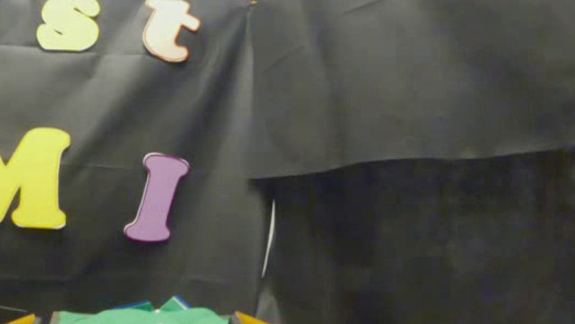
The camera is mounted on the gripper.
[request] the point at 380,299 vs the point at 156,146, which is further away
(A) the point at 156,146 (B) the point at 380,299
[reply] (A) the point at 156,146
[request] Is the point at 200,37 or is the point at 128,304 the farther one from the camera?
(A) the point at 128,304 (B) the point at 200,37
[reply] (B) the point at 200,37
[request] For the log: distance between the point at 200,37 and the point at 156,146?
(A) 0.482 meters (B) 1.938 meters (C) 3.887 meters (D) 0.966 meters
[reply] (A) 0.482 meters
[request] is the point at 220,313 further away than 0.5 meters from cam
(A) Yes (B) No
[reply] (A) Yes
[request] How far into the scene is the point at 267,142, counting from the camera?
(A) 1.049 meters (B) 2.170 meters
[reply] (A) 1.049 meters
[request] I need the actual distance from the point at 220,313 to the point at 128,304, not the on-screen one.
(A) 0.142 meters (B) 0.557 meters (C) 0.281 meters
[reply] (C) 0.281 meters
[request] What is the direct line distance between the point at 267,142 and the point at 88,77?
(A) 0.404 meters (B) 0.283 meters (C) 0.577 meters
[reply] (C) 0.577 meters
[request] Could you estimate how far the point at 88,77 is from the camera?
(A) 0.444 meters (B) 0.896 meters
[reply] (B) 0.896 meters
